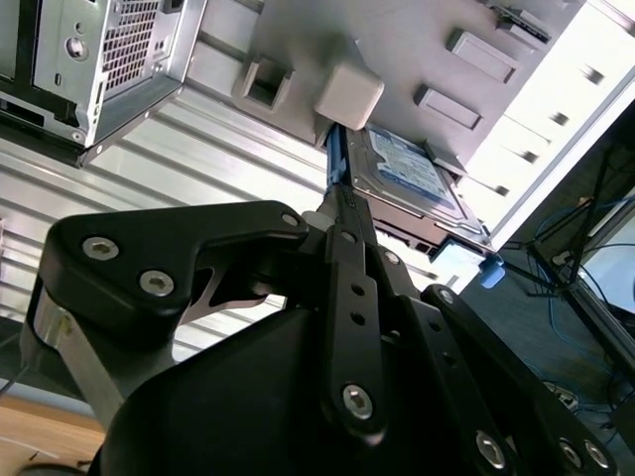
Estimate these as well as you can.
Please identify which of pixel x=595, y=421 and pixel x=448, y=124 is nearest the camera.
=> pixel x=448, y=124
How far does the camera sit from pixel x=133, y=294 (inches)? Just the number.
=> 2.7
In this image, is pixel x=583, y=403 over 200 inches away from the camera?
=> no
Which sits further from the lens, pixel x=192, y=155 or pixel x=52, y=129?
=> pixel x=192, y=155
